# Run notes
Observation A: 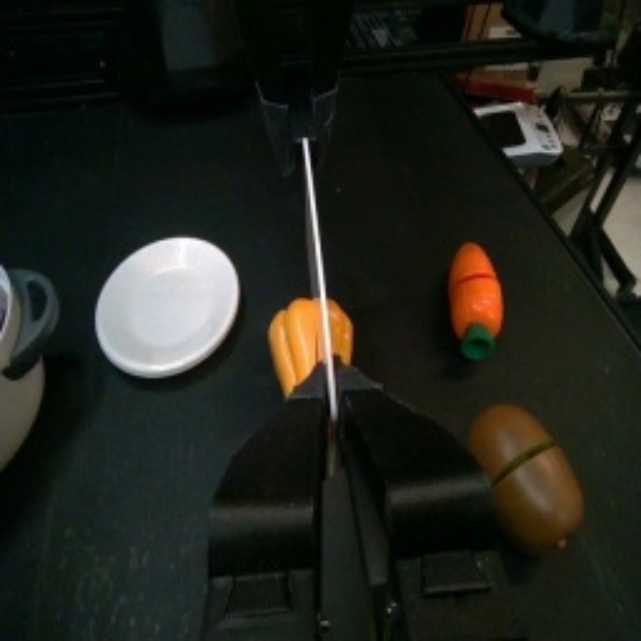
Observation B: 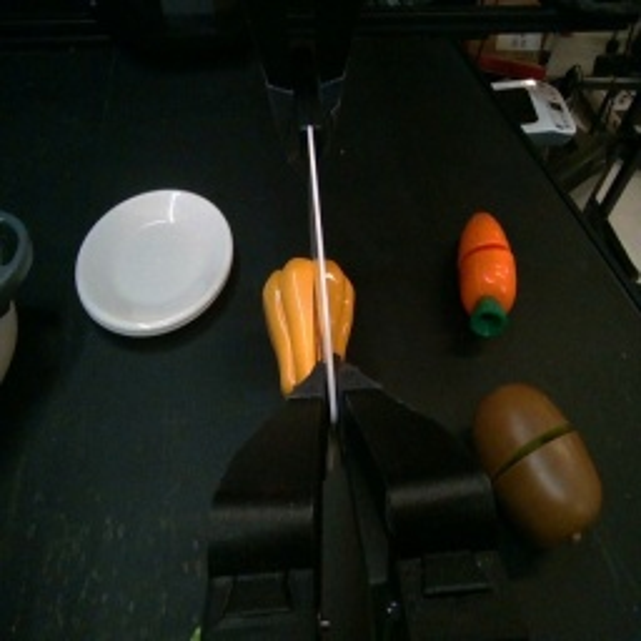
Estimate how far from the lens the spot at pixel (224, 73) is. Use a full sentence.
The spot at pixel (224, 73) lies at roughly 0.420 m from the camera.

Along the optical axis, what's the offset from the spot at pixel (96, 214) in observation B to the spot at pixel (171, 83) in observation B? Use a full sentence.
The spot at pixel (171, 83) in observation B sits deeper in the scene than the spot at pixel (96, 214) in observation B, by 0.095 m.

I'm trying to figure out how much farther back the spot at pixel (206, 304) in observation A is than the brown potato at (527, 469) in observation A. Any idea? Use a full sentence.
The spot at pixel (206, 304) in observation A is more remote from the camera than the brown potato at (527, 469) in observation A by 0.100 m.

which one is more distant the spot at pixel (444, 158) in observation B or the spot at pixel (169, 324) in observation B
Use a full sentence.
Between the spot at pixel (444, 158) in observation B and the spot at pixel (169, 324) in observation B, the one lying at greater depth is the spot at pixel (444, 158) in observation B.

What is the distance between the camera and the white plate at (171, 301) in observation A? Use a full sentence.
The picture puts the white plate at (171, 301) in observation A at a depth of 0.311 m.

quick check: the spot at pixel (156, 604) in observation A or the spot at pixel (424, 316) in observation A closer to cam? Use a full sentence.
Between the spot at pixel (156, 604) in observation A and the spot at pixel (424, 316) in observation A, the one more in the foreground is the spot at pixel (156, 604) in observation A.

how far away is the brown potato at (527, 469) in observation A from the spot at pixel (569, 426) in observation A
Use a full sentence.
The distance of the spot at pixel (569, 426) in observation A from the brown potato at (527, 469) in observation A is about 0.092 m.

